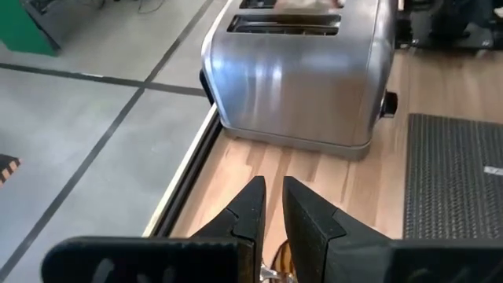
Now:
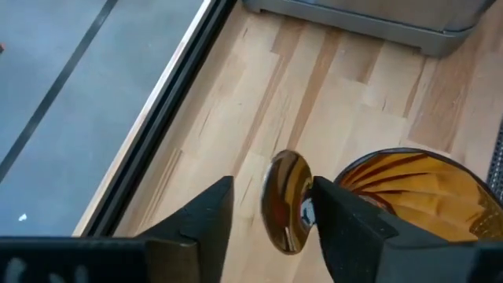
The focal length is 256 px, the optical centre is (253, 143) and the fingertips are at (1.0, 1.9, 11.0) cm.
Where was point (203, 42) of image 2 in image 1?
[199, 160]
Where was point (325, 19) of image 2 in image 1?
[280, 142]
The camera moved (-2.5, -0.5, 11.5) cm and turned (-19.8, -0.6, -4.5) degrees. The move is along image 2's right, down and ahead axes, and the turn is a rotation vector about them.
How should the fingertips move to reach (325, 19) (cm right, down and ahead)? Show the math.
In image 1: (280, 142)
Lens distortion: small
Corrected for the turn = (280, 142) rotated by (19.8, 0.6, 4.5) degrees = (288, 52)
Shift in x = 288 - 325 = -37 px
Pixels from centre = 288 - 253 = 35 px
Depth = (focal length * move right - pixels from centre * move ahead) / shift = (256 * (-2.5) - 35 * 11.5) / (-37) = (-640 - 402.5) / (-37) = -1042.5 / (-37) = 28.2 cm
Right of the camera ≈ 8.1 cm
Down from the camera ≈ -13.8 cm
Offset = (right, down, depth) - fingertips = (8.1, -13.8, 28.2) - (1.0, 1.9, 11.0) = (7.1, -15.7, 17.2) cm
Between the fingers? no
